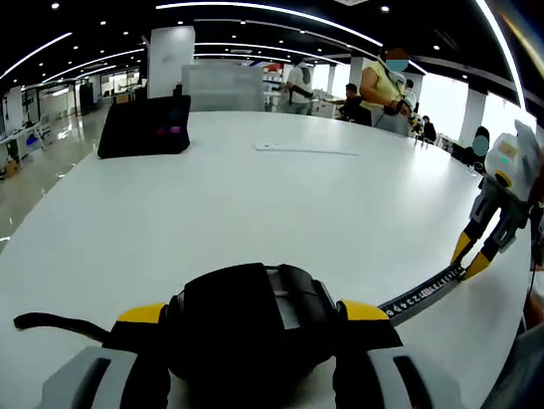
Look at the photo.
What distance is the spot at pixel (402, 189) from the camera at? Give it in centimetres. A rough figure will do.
About 41 centimetres.
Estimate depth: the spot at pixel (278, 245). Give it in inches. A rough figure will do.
About 9 inches.
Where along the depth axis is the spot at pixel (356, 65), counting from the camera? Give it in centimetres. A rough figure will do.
About 500 centimetres.
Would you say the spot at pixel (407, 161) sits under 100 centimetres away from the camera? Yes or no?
Yes.
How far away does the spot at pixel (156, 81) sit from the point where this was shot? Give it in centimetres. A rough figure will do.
About 392 centimetres.
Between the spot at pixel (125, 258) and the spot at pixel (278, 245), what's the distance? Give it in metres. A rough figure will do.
About 0.17 metres.
